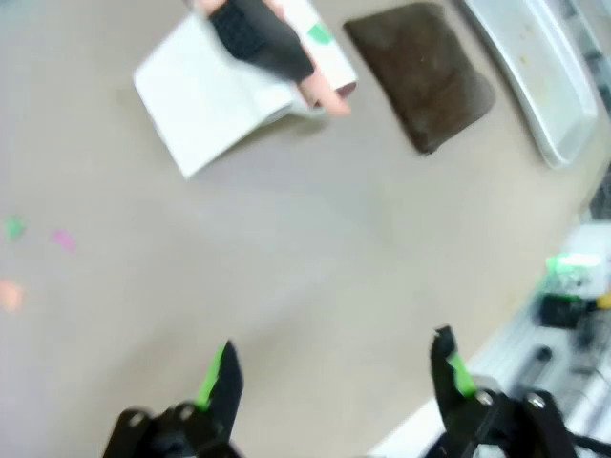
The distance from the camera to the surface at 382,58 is 33cm.
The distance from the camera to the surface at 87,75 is 24cm.
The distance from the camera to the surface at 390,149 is 34cm.
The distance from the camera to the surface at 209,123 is 24cm.
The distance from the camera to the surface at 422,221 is 35cm.
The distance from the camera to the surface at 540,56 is 47cm.
